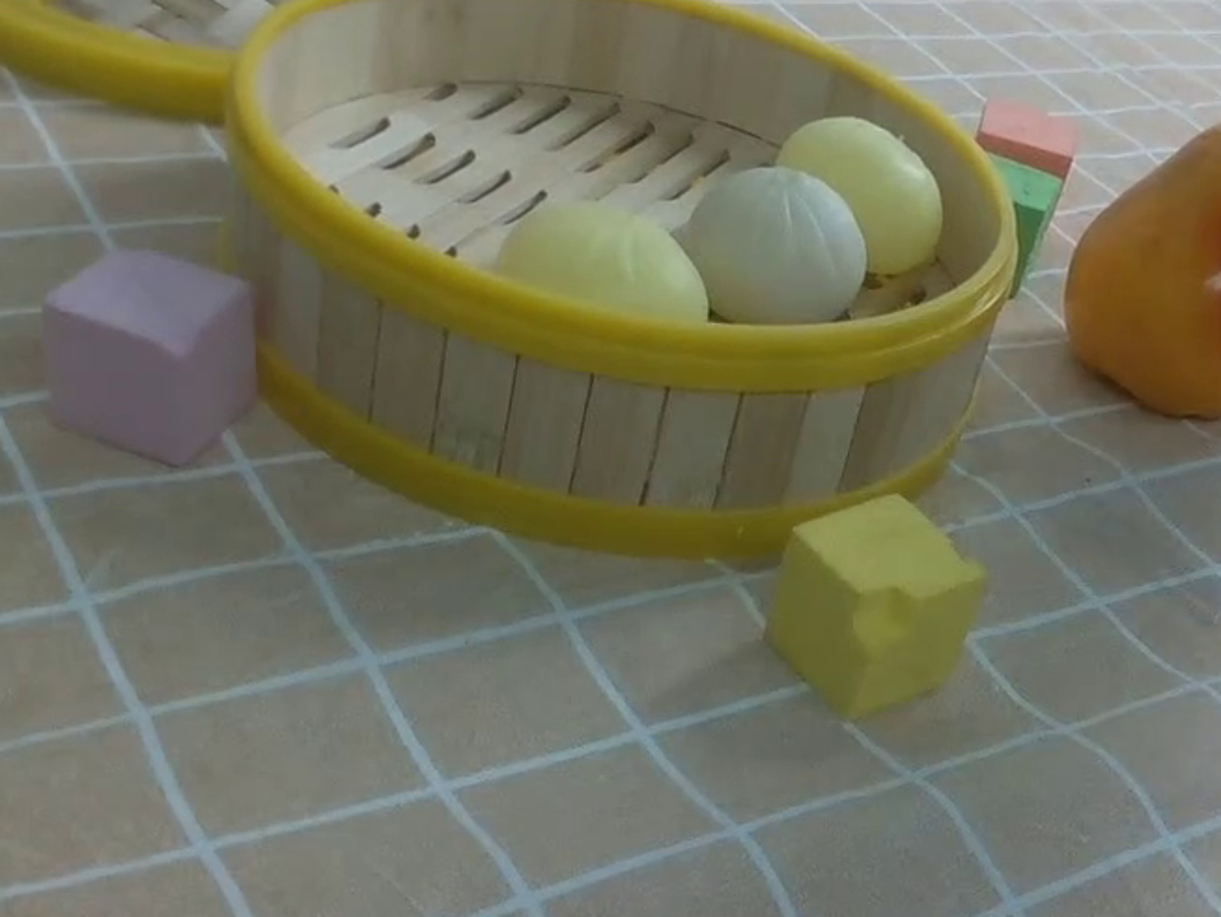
For my lab report, what is the width of the purple block near (150,318)?
Answer: About 5.1 cm.
will need to grip the yellow block near (880,594), how wide is it
Answer: About 5.4 cm.
Which object, the coral block near (1022,137) or the yellow block near (880,594), has more distance to the camera?
Answer: The coral block.
